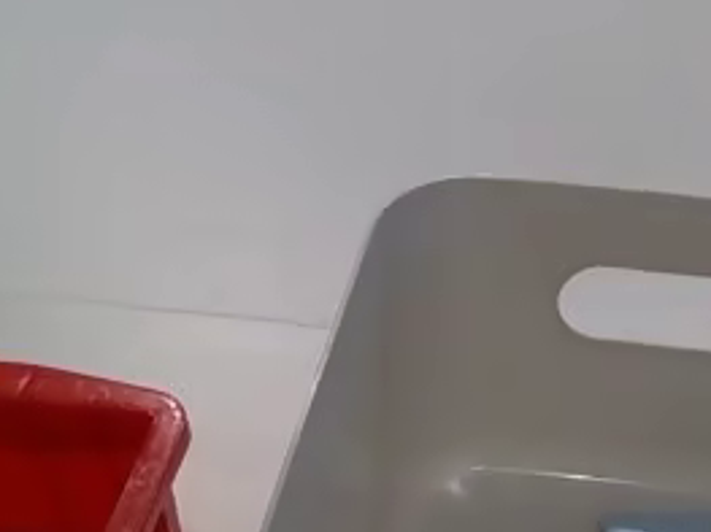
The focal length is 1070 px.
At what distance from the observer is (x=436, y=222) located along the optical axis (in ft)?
1.082

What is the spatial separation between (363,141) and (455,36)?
0.376 ft

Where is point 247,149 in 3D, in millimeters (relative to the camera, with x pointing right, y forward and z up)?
(-55, 575, 60)

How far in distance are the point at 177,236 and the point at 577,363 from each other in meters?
0.234

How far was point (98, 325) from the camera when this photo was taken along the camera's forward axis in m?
0.488

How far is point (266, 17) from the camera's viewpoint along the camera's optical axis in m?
0.667

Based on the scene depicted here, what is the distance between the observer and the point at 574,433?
384 mm

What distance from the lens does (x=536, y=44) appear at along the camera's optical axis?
637mm

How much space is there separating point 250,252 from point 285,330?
5.7 centimetres

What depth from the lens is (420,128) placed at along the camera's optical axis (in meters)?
0.579

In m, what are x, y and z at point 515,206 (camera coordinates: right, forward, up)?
(0.050, 0.327, 0.018)

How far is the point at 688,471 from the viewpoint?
383 millimetres

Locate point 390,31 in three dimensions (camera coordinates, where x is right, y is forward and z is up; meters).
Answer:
(0.023, 0.651, 0.141)

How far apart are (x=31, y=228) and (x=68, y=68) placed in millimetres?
134

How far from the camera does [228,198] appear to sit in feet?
1.793

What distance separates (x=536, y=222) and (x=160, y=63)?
0.364 meters

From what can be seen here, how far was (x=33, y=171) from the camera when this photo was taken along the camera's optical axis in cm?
57.4
